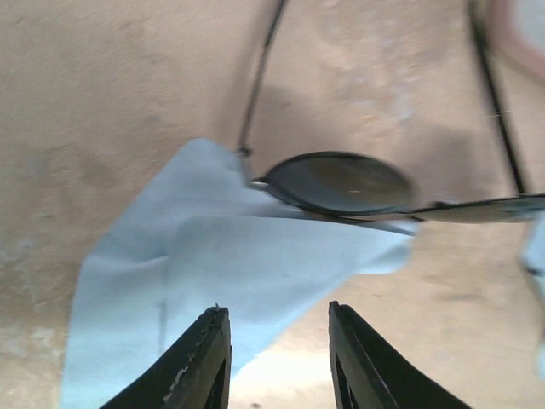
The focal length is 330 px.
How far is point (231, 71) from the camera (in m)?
0.138
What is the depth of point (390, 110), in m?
0.163
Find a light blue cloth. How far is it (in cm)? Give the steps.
Pixel: (201, 240)
Edge pixels: (151, 183), (260, 351)
Size in pixels = sqrt((260 - 151)^2 + (351 - 183)^2) = 200 px
Real size ≈ 8.4 cm
Depth = focal length * real size / size in pixels = 330 * 8.4 / 200 = 13.9 cm
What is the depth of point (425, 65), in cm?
16.9
